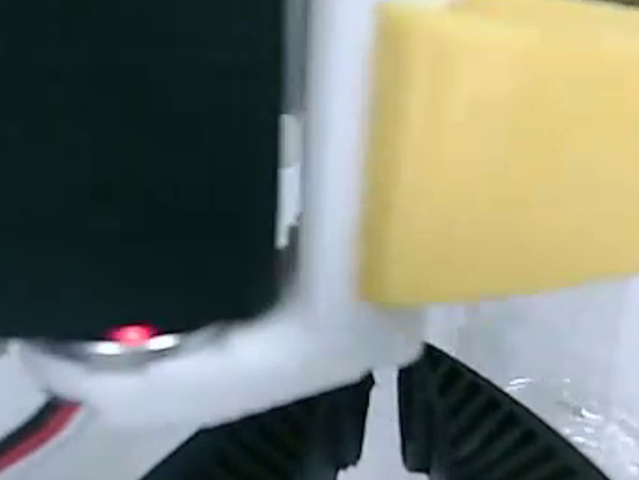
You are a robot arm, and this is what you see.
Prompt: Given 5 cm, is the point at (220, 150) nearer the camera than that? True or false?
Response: False.

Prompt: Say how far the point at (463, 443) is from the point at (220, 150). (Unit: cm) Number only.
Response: 6.0

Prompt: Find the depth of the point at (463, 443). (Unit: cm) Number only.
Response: 10.9

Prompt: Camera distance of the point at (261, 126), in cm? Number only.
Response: 6.7

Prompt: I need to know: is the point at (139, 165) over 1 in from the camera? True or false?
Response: True.

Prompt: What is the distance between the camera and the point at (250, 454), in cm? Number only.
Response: 10.9

